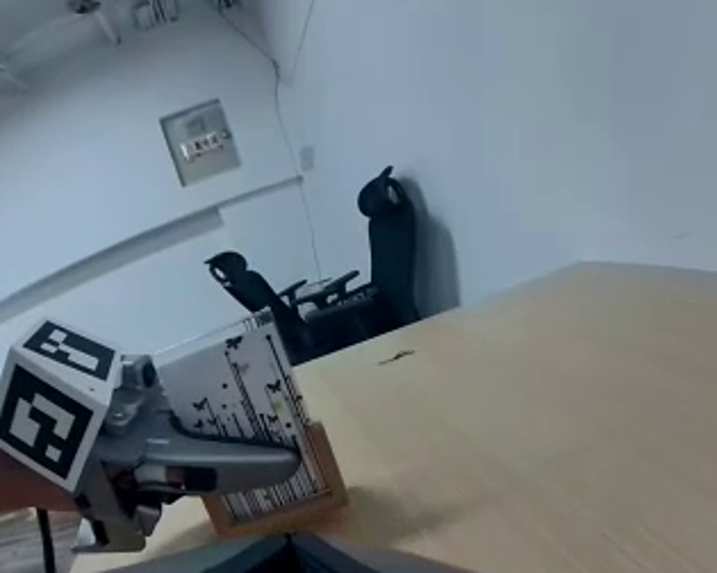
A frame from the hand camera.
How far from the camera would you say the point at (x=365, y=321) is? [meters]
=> 1.16 meters
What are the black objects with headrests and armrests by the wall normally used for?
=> Sitting on
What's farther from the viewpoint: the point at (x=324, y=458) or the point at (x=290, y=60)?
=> the point at (x=290, y=60)
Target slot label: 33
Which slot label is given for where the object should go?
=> The object should go to slot 33.
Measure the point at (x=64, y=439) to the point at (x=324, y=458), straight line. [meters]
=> 0.16 meters
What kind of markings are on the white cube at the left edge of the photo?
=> Black-and-white square marker patterns
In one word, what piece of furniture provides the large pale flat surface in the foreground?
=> Table
